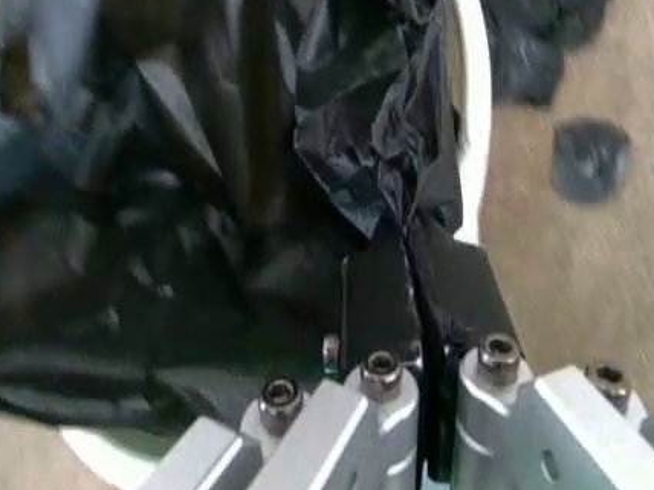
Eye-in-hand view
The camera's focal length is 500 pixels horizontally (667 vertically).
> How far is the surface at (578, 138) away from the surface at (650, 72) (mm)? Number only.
76
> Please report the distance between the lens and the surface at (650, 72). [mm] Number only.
421
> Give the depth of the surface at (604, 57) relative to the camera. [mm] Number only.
439
